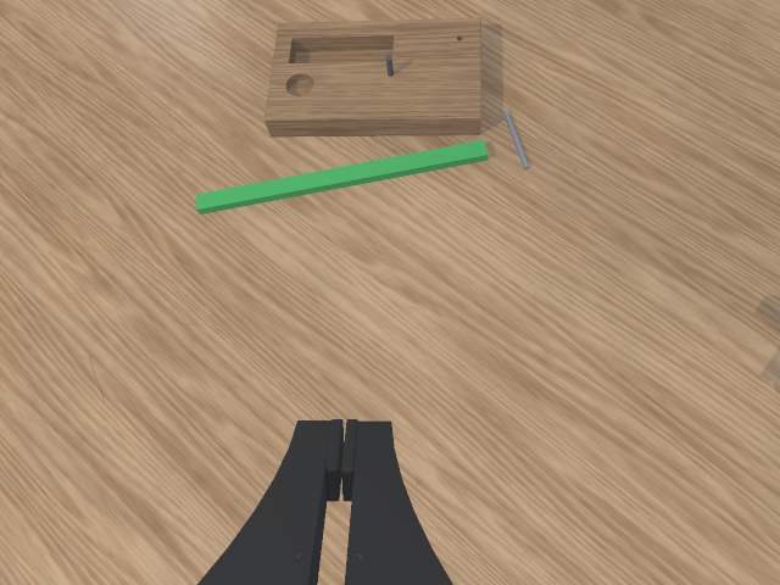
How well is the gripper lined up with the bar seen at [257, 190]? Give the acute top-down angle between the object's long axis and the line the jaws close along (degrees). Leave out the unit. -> 10
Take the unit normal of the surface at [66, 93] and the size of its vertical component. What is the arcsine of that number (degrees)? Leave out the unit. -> 90
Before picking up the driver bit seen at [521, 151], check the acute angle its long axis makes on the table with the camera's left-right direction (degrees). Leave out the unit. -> 76
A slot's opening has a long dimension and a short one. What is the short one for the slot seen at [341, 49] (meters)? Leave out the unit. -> 0.02
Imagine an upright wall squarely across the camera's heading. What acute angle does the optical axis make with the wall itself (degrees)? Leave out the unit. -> 22
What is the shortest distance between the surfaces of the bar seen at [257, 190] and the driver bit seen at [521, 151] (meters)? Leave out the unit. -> 0.02
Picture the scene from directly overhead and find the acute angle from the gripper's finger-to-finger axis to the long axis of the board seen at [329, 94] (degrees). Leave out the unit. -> 2
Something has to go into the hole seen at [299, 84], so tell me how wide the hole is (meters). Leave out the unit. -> 0.02
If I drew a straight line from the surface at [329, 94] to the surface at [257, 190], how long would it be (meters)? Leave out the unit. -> 0.08
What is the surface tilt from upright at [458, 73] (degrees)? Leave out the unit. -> 90
